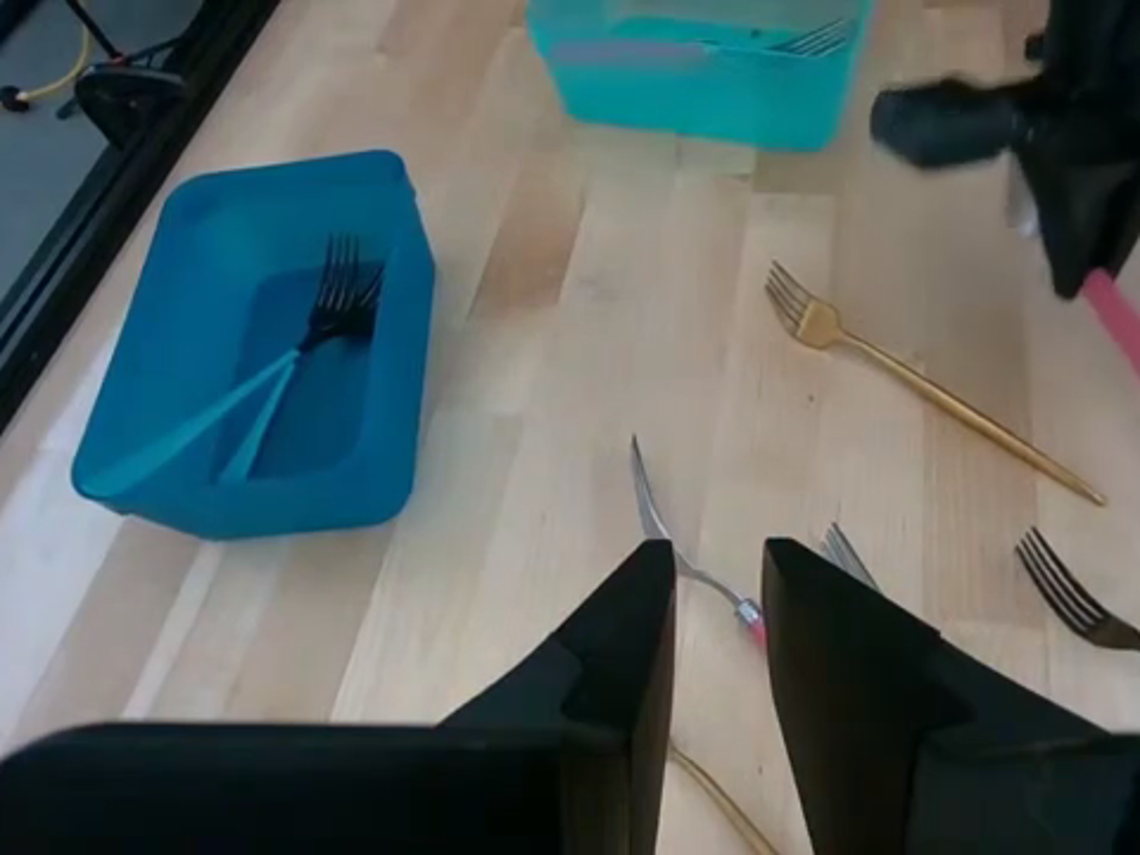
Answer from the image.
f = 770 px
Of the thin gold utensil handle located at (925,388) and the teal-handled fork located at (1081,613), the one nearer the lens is the teal-handled fork.
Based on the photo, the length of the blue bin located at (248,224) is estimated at 18.9 centimeters.
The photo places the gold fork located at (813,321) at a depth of 37.6 centimeters.
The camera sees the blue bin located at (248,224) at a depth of 41.6 centimeters.
